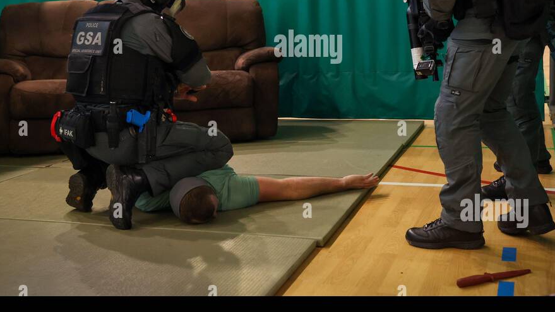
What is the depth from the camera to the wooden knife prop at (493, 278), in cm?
240.6
